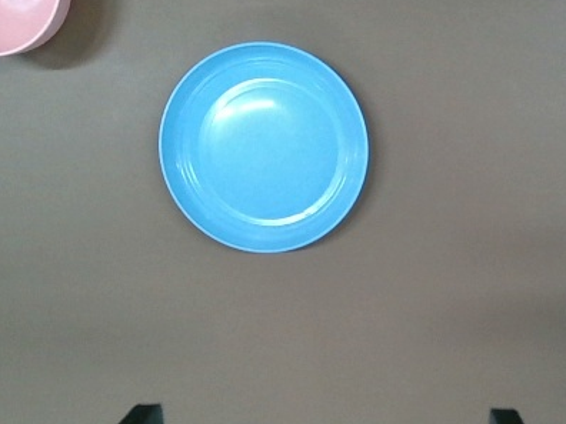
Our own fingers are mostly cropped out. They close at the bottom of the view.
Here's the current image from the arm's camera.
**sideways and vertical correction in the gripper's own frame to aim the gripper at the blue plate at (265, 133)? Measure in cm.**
left by 8.6 / up by 10.0

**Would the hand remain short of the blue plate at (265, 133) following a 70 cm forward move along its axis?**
No.

